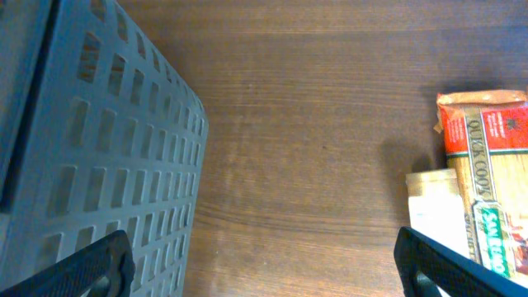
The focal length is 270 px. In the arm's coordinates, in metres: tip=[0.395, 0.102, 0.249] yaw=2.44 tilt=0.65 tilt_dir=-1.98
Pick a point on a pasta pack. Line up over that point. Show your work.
Pasta pack: at (487, 166)
Going straight down, the gripper lands at: (306, 207)
Error right in the picture ≈ 0.191 m
Error up in the picture ≈ 0.046 m
Picture right, in the arm's axes = (cos(yaw), sin(yaw)) = (cos(2.44), sin(2.44)) = (-0.764, 0.645)
Picture up, in the arm's axes = (-sin(yaw), cos(yaw)) = (-0.645, -0.764)
Move = error right × picture right + error up × picture up = 0.191 × (-0.764, 0.645) + 0.046 × (-0.645, -0.764) = (-0.176, 0.088) m
New position = tip + move = (0.395, 0.102) + (-0.176, 0.088) = (0.219, 0.190) m
Length of the move = √((-0.176)² + 0.088²) = 0.197 m
Already lined up (within 0.02 m)? 0.197 ≥ 0.02, so no
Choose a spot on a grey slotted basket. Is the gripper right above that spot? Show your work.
Grey slotted basket: at (91, 148)
Going straight down, the gripper lands at: (306, 207)
Error right in the picture ≈ -0.111 m
Error up in the picture ≈ 0.041 m
Picture right, in the arm's axes = (cos(yaw), sin(yaw)) = (cos(2.44), sin(2.44)) = (-0.764, 0.645)
Picture up, in the arm's axes = (-sin(yaw), cos(yaw)) = (-0.645, -0.764)
Move = error right × picture right + error up × picture up = -0.111 × (-0.764, 0.645) + 0.041 × (-0.645, -0.764) = (0.058, -0.103) m
New position = tip + move = (0.395, 0.102) + (0.058, -0.103) = (0.453, -0.001) m
Length of the move = √(0.058² + (-0.103)²) = 0.118 m
Lined up (within 0.02 m)? 0.118 ≥ 0.02, so no
